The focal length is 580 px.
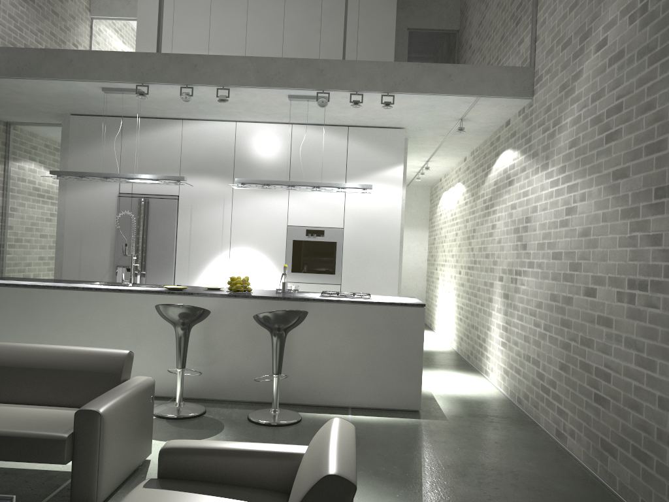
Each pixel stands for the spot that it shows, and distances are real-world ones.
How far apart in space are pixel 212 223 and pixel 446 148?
352 cm

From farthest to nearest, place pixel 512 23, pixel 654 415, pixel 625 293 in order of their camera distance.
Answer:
pixel 512 23 > pixel 625 293 > pixel 654 415

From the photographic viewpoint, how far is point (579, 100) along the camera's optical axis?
4.46m

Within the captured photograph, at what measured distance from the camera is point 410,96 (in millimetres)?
5781

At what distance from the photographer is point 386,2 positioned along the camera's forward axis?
30.5 ft

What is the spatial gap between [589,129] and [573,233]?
78 centimetres

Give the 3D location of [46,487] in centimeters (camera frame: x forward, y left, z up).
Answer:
(326, 162, -133)

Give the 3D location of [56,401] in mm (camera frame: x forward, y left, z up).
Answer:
(3550, 1703, -919)

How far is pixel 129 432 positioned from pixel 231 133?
464cm

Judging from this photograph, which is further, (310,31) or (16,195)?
(310,31)

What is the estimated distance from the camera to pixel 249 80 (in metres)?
5.70

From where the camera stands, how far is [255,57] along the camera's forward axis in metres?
5.71

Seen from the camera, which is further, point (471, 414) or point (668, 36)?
point (471, 414)

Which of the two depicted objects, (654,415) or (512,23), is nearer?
(654,415)

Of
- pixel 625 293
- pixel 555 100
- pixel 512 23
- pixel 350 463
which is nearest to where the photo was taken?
pixel 350 463

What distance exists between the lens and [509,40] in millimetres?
6612

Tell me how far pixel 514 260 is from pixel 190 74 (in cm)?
378

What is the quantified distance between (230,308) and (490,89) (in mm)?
3256

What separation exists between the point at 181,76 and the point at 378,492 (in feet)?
14.1

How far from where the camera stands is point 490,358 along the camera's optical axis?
6.79 metres

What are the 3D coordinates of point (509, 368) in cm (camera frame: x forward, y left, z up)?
(599, -181, -121)

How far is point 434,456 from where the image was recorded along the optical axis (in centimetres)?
408

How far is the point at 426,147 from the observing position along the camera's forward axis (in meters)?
8.37
